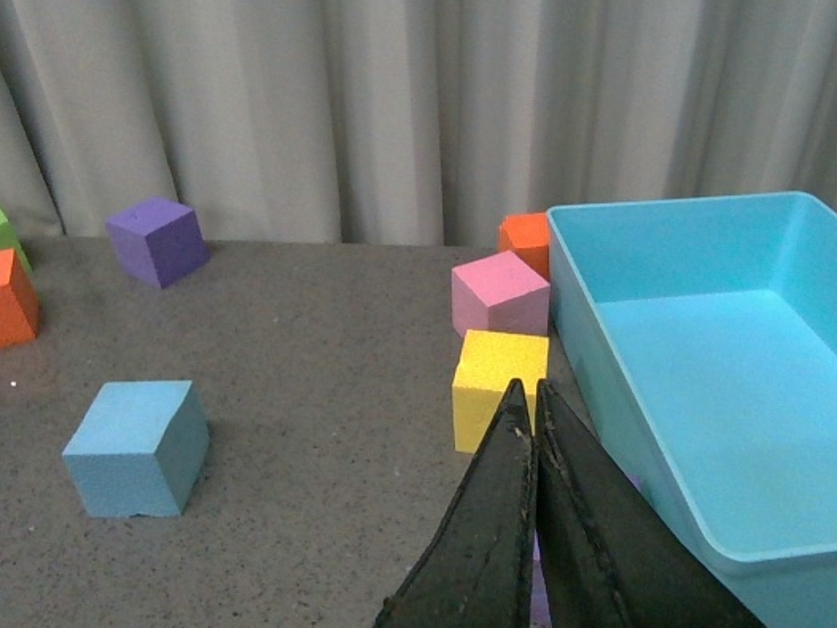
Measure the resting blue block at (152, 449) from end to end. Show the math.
True size ≈ 8.4 cm
Endpoints: (66, 449), (206, 449)
Apparent size = 206 - 66 = 140 px
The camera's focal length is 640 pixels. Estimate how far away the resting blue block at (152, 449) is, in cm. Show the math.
Depth = focal length · true size / apparent size = 640 · 8.4 / 140 = 38.4 cm
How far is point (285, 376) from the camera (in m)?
0.500
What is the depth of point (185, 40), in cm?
58.1
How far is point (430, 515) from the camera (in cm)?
39.0
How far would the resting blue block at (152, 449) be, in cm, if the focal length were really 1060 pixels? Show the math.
Depth = focal length · true size / apparent size = 1060 · 8.4 / 140 = 63.6 cm
